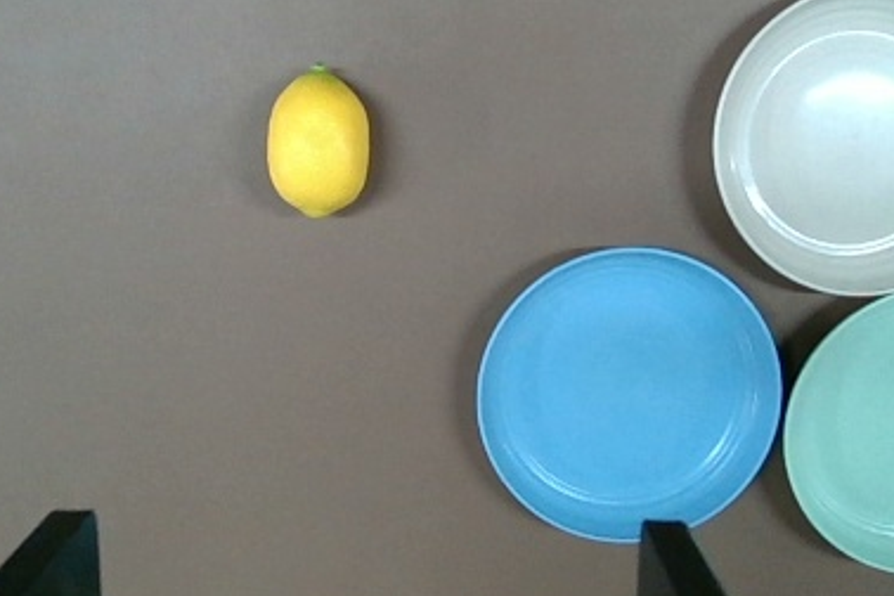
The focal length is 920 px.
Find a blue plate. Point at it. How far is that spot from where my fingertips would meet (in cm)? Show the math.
Where the fingertips would meet: pixel (370, 564), depth ≈ 16.4 cm
Blue plate: pixel (632, 391), depth ≈ 61.3 cm
Ahead = object depth - fingertip depth = 61.3 - 16.4 = 44.9 cm
Right of the fingertips ≈ 14.7 cm
Down from the fingertips ≈ 5.3 cm
Distance = sqrt(ahead^2 + right^2 + down^2) = sqrt(44.9^2 + 14.7^2 + 5.3^2) = 47.5 cm
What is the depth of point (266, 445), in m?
0.624
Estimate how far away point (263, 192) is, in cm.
60.5
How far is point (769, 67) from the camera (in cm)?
58.2
